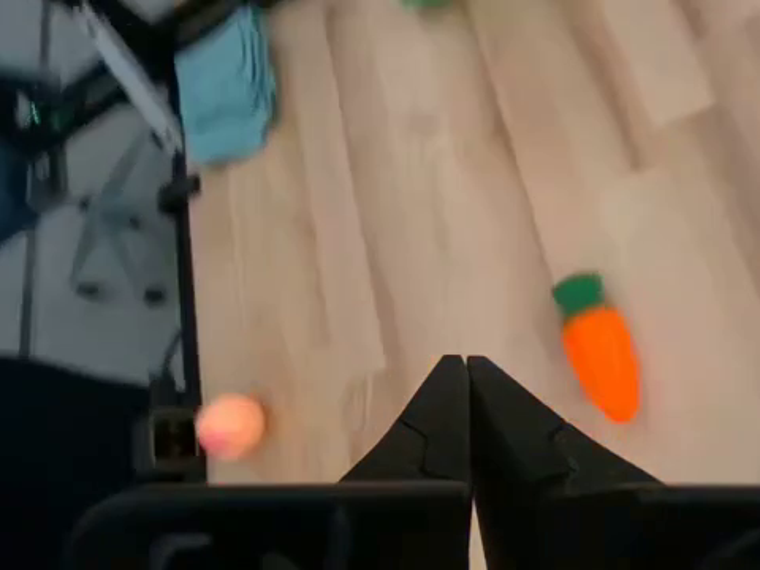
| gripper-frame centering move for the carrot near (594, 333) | Right: 93 millimeters and down: 78 millimeters. |
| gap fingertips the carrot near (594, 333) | 222 millimeters. |
